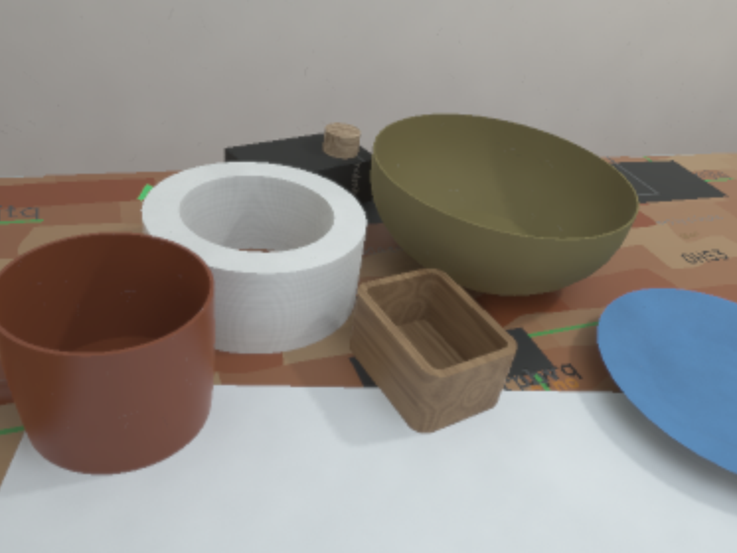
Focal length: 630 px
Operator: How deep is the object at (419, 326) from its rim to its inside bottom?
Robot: 31 millimeters
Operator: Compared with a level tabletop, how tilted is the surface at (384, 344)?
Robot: 89 deg
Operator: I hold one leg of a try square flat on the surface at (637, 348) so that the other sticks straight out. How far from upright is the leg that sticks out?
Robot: 25 deg
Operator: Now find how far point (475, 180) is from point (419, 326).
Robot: 162 millimeters
